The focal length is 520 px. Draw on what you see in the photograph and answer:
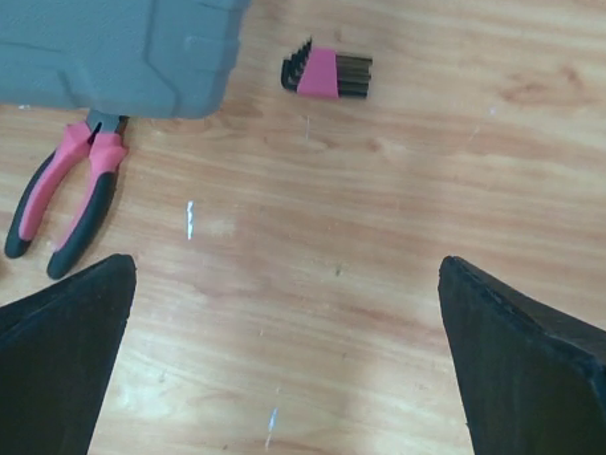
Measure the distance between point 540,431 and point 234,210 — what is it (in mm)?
285

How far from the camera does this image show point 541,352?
8.7 cm

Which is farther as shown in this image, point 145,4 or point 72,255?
point 72,255

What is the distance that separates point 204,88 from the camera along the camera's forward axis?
213 mm

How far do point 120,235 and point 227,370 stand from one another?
4.71 inches

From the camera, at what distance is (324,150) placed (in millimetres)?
353

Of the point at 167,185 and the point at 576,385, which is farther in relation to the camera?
the point at 167,185

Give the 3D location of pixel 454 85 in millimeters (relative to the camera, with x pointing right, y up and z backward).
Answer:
(104, 97, -348)

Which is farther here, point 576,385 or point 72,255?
point 72,255

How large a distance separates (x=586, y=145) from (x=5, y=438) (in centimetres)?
35.4

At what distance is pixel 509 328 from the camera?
0.100 meters

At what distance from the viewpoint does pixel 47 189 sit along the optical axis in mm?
358

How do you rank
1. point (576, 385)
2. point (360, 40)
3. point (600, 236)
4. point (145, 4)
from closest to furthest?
1. point (576, 385)
2. point (145, 4)
3. point (600, 236)
4. point (360, 40)

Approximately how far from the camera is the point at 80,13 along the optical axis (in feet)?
0.587

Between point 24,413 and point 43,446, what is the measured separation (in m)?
0.011

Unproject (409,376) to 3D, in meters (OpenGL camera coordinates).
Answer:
(0.068, -0.095, -0.334)

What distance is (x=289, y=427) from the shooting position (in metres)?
0.338

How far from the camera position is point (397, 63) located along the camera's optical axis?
354 mm

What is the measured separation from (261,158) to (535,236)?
189 mm

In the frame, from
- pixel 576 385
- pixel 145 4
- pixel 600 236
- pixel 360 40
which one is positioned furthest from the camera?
pixel 360 40

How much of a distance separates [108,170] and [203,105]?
0.163m

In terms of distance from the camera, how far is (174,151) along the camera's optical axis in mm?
364

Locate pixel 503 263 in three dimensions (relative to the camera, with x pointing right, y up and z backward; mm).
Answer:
(130, -23, -334)
